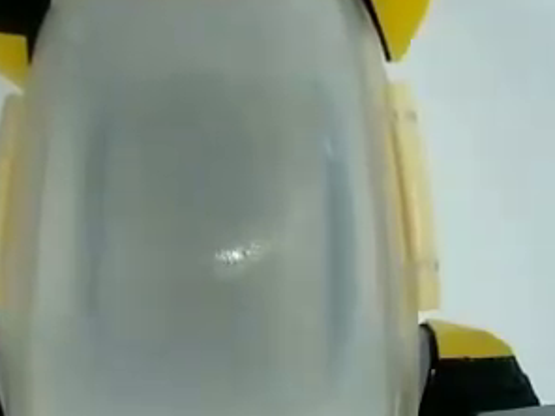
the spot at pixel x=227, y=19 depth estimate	17 centimeters
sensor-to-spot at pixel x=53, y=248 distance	15 centimeters
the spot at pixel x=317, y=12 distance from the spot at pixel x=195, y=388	18 centimeters
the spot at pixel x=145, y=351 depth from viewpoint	16 centimeters
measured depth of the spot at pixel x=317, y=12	17 centimeters
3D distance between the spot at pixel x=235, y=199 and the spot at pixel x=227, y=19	9 centimeters
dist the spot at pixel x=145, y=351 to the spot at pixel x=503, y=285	17 centimeters
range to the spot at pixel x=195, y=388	16 centimeters
